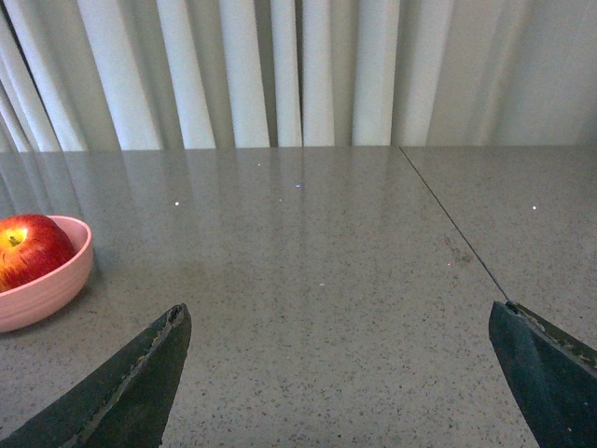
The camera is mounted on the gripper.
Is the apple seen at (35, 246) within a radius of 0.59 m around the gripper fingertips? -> Yes
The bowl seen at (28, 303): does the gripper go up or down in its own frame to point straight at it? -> Down
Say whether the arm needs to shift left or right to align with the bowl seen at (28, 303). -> Left
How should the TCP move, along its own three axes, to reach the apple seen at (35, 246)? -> 23.5 cm to the left, 10.2 cm down, 18.9 cm forward
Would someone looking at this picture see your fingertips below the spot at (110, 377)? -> No
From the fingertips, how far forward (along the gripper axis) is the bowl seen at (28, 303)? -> 13.9 cm
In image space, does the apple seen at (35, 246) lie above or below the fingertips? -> Above
